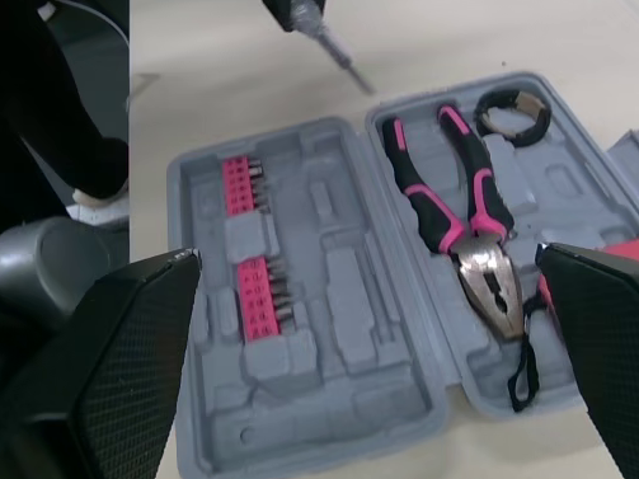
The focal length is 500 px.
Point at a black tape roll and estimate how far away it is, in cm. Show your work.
Position in the image: (517, 99)
Endpoints: (477, 104), (546, 128)
Span in pixels = sqrt((546 - 477)^2 + (128 - 104)^2) = 73 px
Actual span: about 4.4 cm
Depth = focal length * actual span / span in pixels = 500 * 4.4 / 73 = 30.1 cm
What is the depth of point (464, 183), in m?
0.292
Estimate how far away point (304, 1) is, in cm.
22.5
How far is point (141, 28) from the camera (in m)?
0.471
